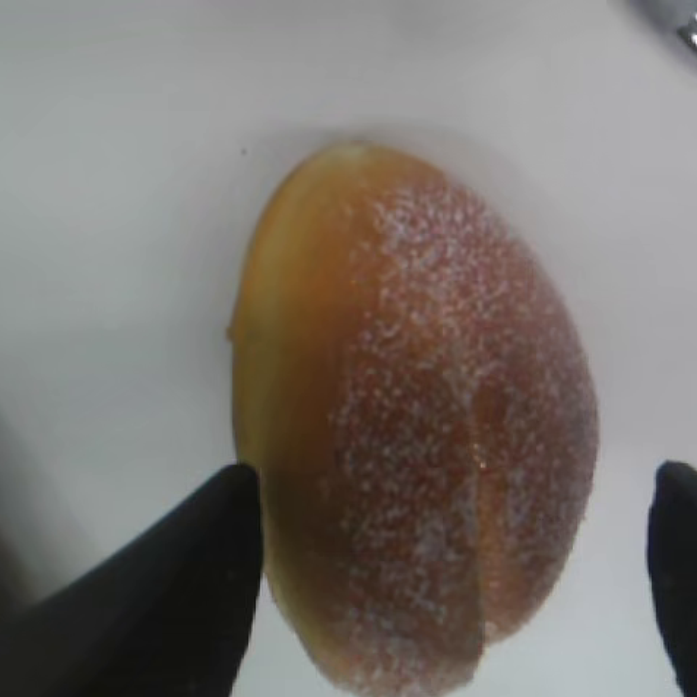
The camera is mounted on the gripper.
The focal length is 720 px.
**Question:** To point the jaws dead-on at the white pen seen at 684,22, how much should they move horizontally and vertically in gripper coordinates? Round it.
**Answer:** You'd move 4 centimetres to the right and 8 centimetres up.

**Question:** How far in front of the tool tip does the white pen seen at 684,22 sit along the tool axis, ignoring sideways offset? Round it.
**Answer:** Estimated 5 centimetres.

